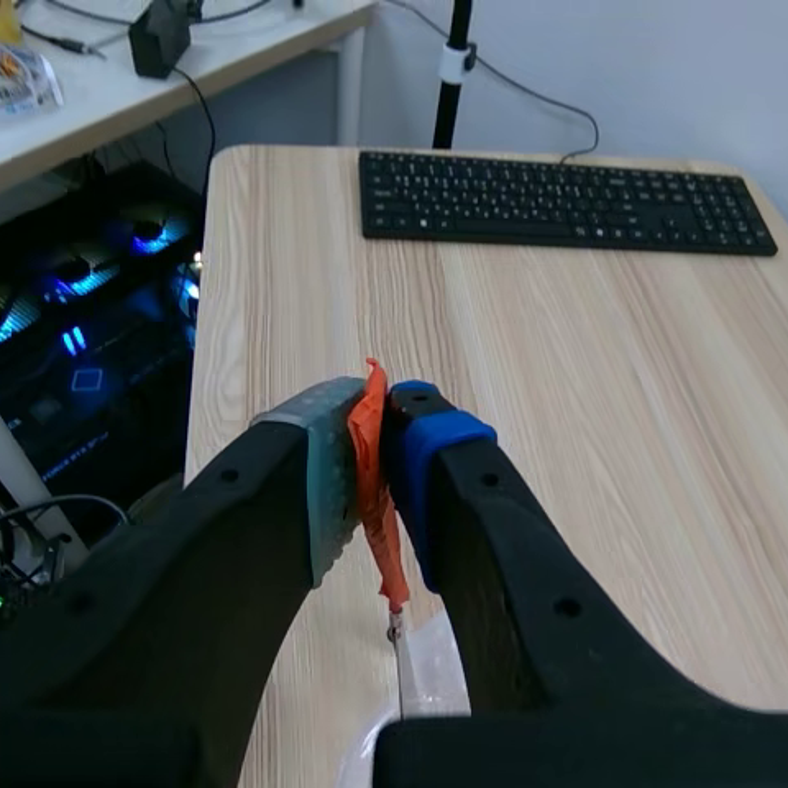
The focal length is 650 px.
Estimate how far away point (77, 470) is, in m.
0.97
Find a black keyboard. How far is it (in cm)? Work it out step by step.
Position in the image: (563, 202)
Edges: (360, 194), (758, 212)
Size in pixels = sqrt((758 - 360)^2 + (212 - 194)^2) = 398 px
Real size: about 40.6 cm
Depth = focal length * real size / size in pixels = 650 * 40.6 / 398 = 66.3 cm
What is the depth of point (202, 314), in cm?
49.3
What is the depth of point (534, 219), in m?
0.60
